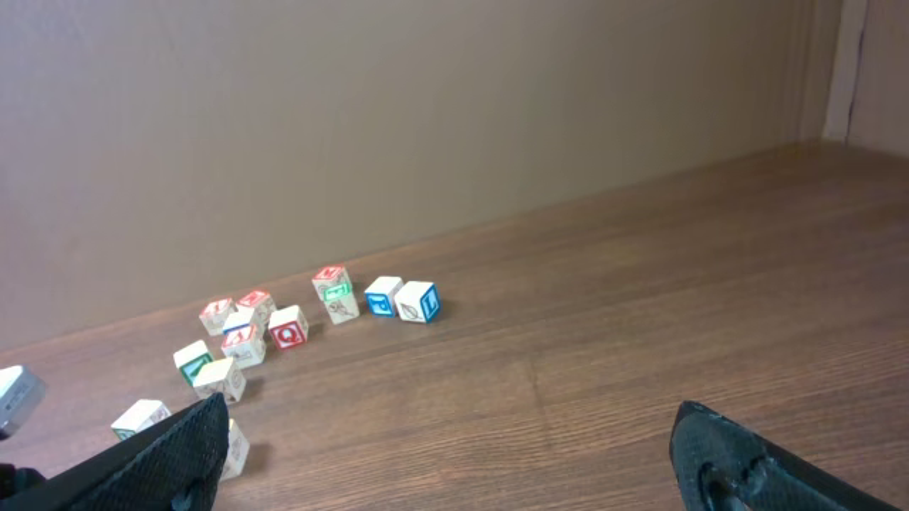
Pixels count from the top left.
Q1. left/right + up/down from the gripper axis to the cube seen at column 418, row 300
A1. left by 33 millimetres, down by 154 millimetres

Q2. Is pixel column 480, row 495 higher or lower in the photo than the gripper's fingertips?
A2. lower

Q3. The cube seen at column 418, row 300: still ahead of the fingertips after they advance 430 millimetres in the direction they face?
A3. no

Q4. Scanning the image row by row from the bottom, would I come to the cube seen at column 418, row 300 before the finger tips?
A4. no

